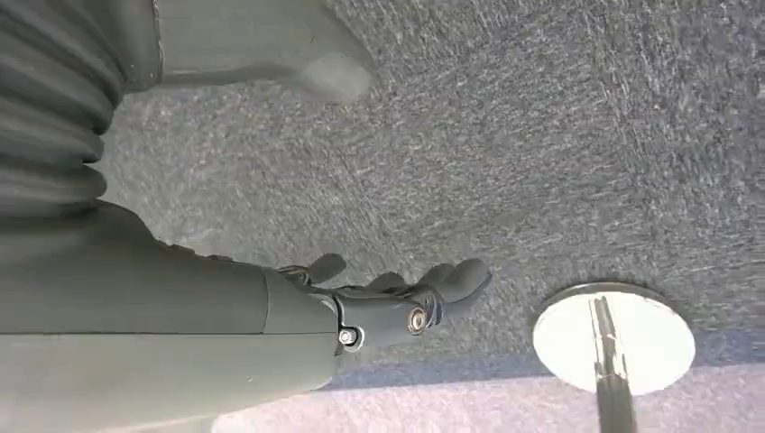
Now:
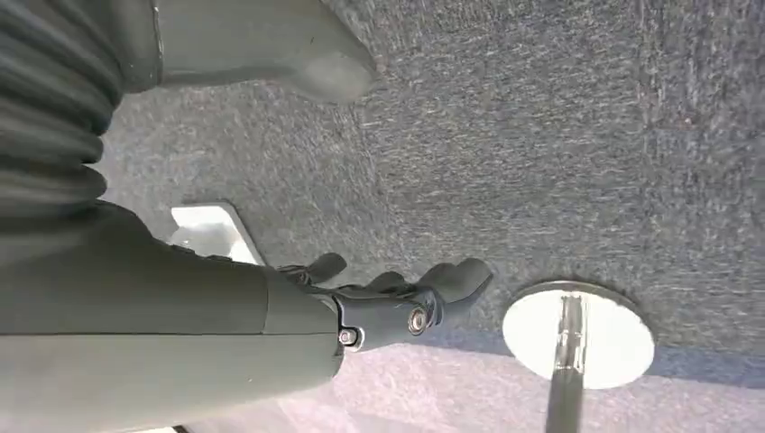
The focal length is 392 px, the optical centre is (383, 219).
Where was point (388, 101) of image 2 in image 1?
[376, 146]
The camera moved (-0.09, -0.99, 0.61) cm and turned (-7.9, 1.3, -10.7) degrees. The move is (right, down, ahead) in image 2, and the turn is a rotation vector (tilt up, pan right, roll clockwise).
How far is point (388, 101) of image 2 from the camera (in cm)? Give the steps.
Match in image 1: (376, 146)
Lens distortion: small
With the camera's turn undone = (376, 146) rotated by (7.9, -1.3, 10.7) degrees = (386, 88)
Parallax in y = 88 − 101 = -13 px
Pixels from centre = 88 − 219 = -131 px
Depth = (focal length × move down − pixels from centre × move ahead) / parallax = (392 × (-0.99) − (-131) × 0.61) / (-13) = (-388.08 − (-79.91)) / (-13) = -308.17 / (-13) = 23.7 cm
